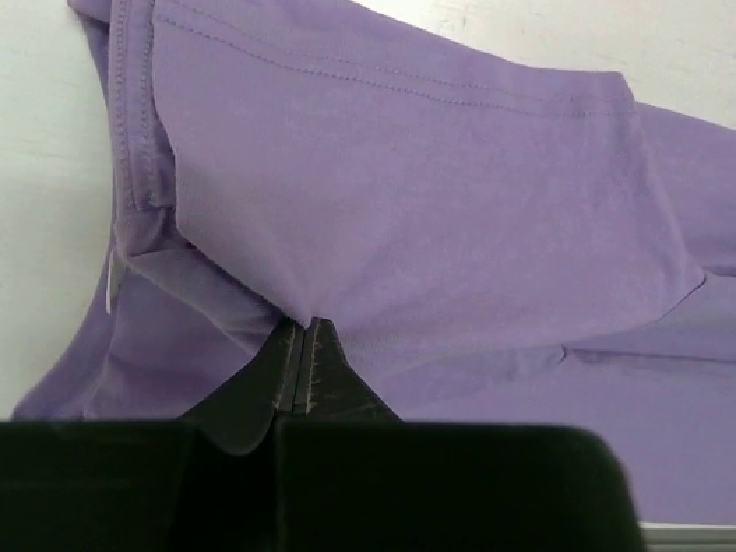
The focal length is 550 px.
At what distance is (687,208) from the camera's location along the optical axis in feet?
0.85

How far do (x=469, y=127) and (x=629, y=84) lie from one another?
0.08 metres

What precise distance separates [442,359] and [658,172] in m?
0.13

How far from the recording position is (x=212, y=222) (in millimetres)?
196

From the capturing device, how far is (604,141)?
0.793ft

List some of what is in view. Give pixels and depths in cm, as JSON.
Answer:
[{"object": "lavender-purple t-shirt", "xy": [422, 179], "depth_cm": 22.2}]

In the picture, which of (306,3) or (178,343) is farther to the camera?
(178,343)

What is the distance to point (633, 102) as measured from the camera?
24.0 cm

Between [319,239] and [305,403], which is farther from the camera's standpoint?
[319,239]

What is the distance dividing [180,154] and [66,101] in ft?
0.16

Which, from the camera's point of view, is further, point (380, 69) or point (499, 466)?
point (380, 69)

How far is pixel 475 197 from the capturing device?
0.754 feet

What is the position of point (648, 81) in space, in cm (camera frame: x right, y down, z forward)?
(12.2, -8.5, 24.6)

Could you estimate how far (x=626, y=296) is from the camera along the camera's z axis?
259 millimetres

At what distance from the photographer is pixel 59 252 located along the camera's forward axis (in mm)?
206

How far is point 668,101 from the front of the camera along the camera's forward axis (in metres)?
0.25

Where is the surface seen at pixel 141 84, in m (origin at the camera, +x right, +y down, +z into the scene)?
(-0.077, -0.066, 0.181)

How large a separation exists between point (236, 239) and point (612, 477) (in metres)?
0.18
